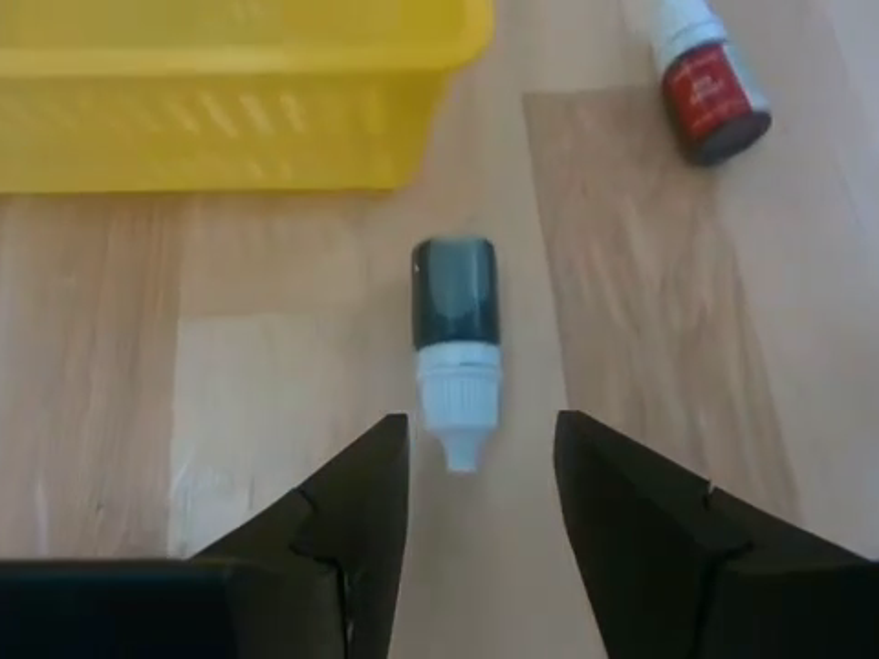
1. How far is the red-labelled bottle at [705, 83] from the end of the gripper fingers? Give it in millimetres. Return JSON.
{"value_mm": 100}
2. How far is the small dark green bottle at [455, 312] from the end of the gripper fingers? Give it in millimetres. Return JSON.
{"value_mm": 27}
